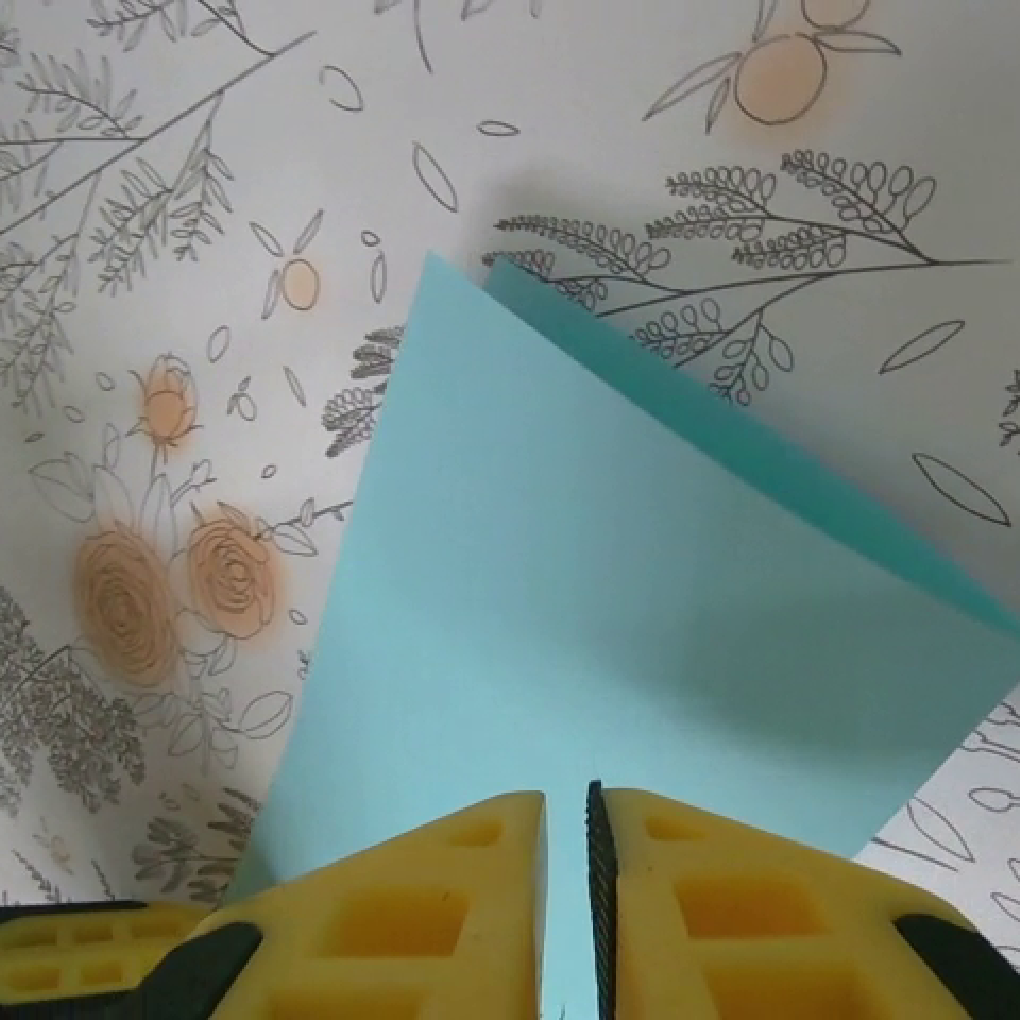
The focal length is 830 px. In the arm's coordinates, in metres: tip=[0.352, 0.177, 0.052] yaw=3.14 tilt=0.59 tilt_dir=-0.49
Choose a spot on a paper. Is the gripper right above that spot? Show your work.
Paper: at (600, 574)
Going straight down, the gripper lands at: (693, 708)
Gap right in the picture ≈ -0.015 m
Gap up in the picture ≈ 0.019 m
Picture right, in the arm's axes = (cos(yaw), sin(yaw)) = (cos(3.14), sin(3.14)) = (-1.000, 0.002)
Picture up, in the arm's axes = (-sin(yaw), cos(yaw)) = (-0.002, -1.000)
Move = gap right × picture right + gap up × picture up = -0.015 × (-1.000, 0.002) + 0.019 × (-0.002, -1.000) = (0.015, -0.019) m
Target = tip + move = (0.352, 0.177) + (0.015, -0.019) = (0.367, 0.158) m
Distance to move = √(0.015² + (-0.019)²) = 0.024 m
Lined up (within 0.02 m)? 0.024 ≥ 0.02, so no
